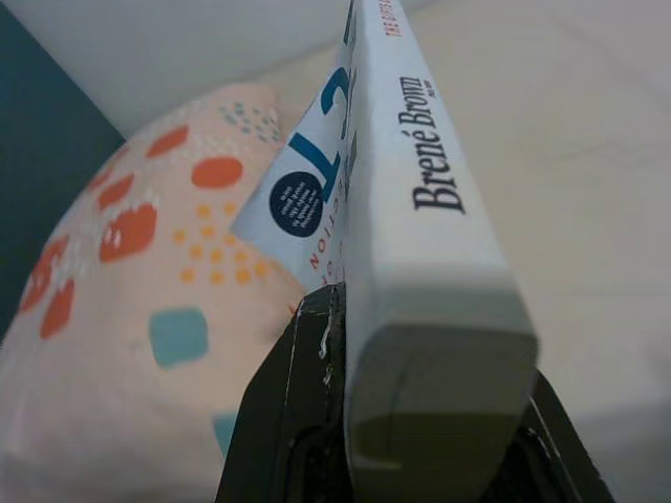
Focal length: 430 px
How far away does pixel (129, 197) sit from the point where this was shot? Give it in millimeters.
444 millimeters
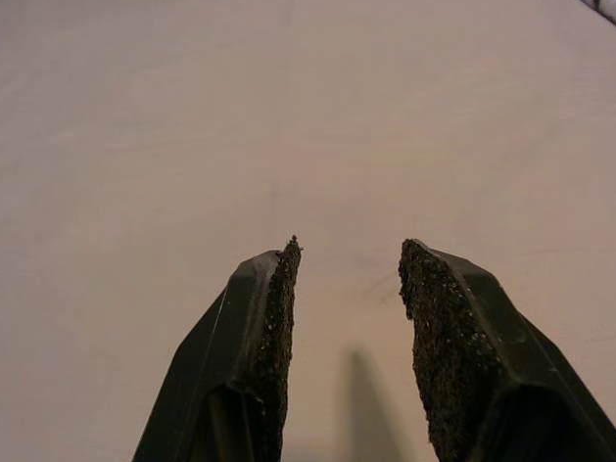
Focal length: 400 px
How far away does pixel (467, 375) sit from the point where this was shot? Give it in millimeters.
65 millimeters
